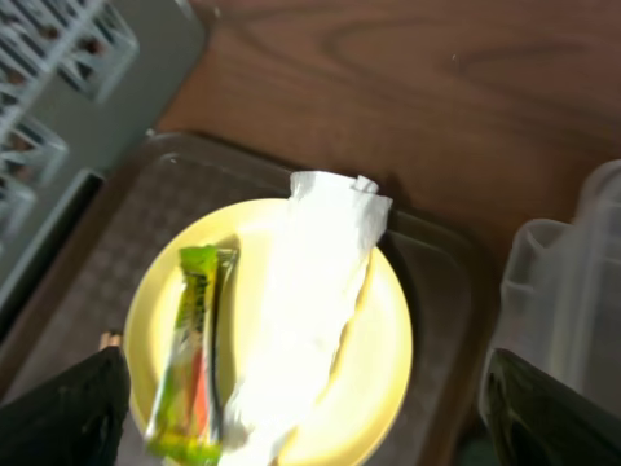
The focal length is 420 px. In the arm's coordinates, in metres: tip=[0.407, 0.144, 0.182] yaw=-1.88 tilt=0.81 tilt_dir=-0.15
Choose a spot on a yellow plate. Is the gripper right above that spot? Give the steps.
Yellow plate: at (344, 429)
Where the gripper would land: (349, 390)
Error right in the image ≈ -0.003 m
Error up in the image ≈ -0.022 m
Image right, in the arm's axes = (cos(yaw), sin(yaw)) = (cos(-1.88), sin(-1.88)) = (-0.304, -0.953)
Image up, in the arm's axes = (-sin(yaw), cos(yaw)) = (0.953, -0.304)
Move = error right * image right + error up * image up = -0.003 * (-0.304, -0.953) + (-0.022) * (0.953, -0.304) = (-0.020, 0.010) m
New position = tip + move = (0.407, 0.144) + (-0.020, 0.010) = (0.387, 0.154) m
Distance to move = sqrt((-0.020)^2 + 0.010^2) = 0.022 m
Lined up (within 0.02 m)? 0.022 >= 0.02, so no
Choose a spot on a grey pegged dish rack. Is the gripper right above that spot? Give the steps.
Grey pegged dish rack: at (36, 82)
Where the gripper would land: (349, 390)
Error right in the image ≈ -0.183 m
Error up in the image ≈ 0.179 m
Image right, in the arm's axes = (cos(yaw), sin(yaw)) = (cos(-1.88), sin(-1.88)) = (-0.304, -0.953)
Image up, in the arm's axes = (-sin(yaw), cos(yaw)) = (0.953, -0.304)
Move = error right * image right + error up * image up = -0.183 * (-0.304, -0.953) + 0.179 * (0.953, -0.304) = (0.226, 0.120) m
New position = tip + move = (0.407, 0.144) + (0.226, 0.120) = (0.633, 0.264) m
Distance to move = sqrt(0.226^2 + 0.120^2) = 0.256 m
Lined up (within 0.02 m)? 0.256 >= 0.02, so no
